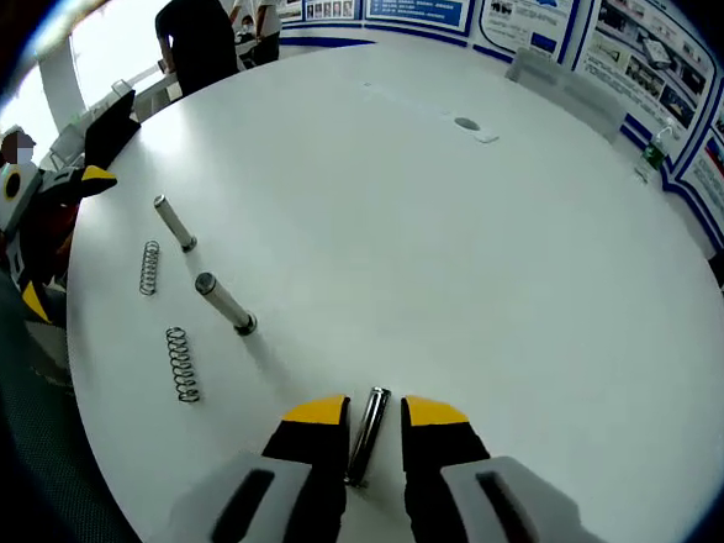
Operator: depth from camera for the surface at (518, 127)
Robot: Roughly 34.0 cm.
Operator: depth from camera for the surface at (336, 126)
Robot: Roughly 29.6 cm.
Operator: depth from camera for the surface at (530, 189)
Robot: Roughly 24.2 cm.
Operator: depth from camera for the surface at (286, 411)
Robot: Roughly 13.1 cm.
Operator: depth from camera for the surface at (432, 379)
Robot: Roughly 14.2 cm.
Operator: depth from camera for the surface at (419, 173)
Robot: Roughly 24.3 cm.
